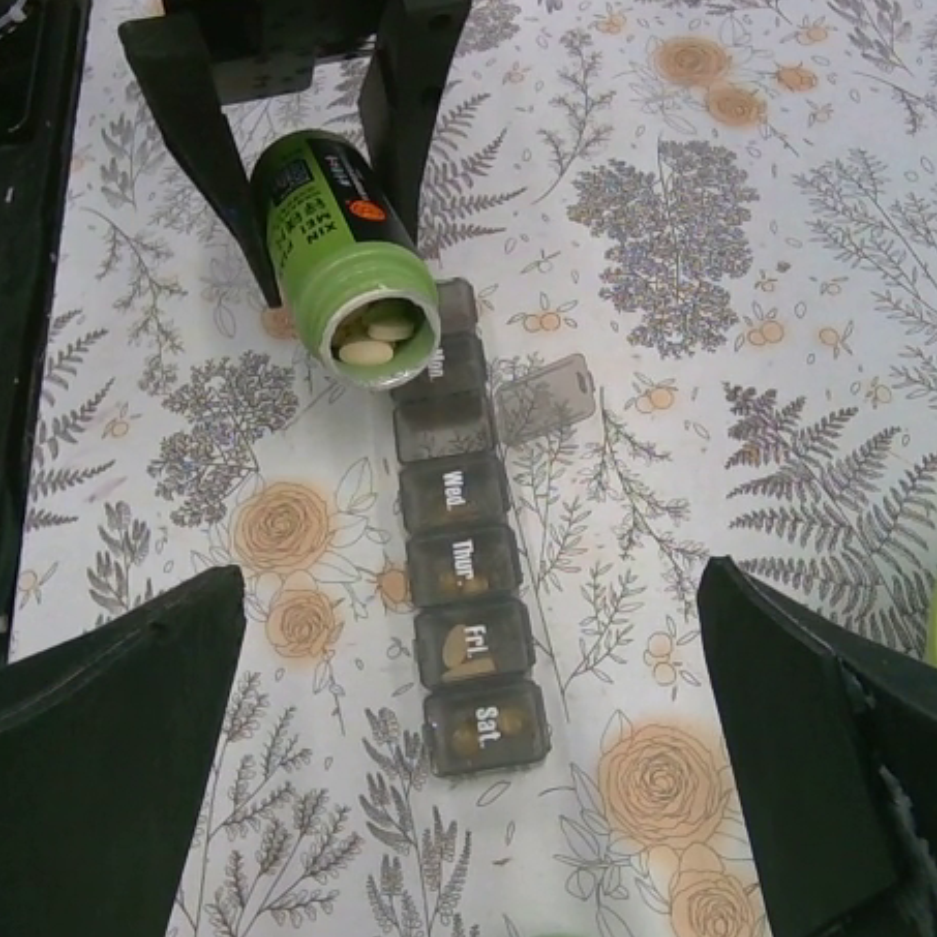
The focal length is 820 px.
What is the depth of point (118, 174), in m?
0.420
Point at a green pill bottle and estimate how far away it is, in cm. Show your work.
Position in the image: (350, 271)
Edge pixels: (281, 291), (405, 229)
Size in the image = √((405 − 281)² + (291 − 229)²) = 139 px
Real size ≈ 4.7 cm
Depth = focal length × real size ÷ size in the image = 820 × 4.7 ÷ 139 = 27.7 cm
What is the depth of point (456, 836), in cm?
27.1
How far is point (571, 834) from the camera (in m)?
0.269
